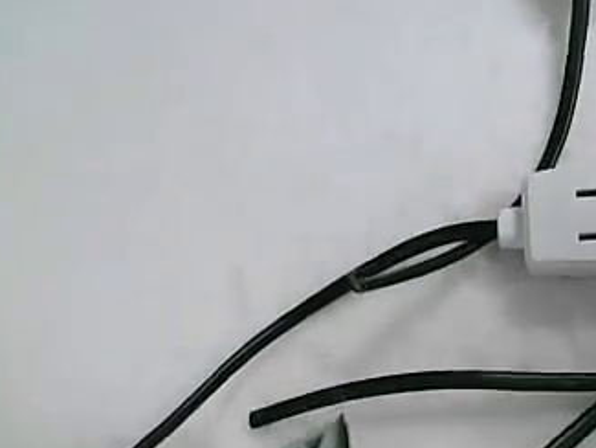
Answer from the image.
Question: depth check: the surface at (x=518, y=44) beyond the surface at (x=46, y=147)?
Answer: No.

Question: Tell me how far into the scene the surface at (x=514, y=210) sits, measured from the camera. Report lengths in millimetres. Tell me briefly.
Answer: Roughly 215 mm.

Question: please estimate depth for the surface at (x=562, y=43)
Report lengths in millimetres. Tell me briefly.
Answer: Roughly 241 mm.

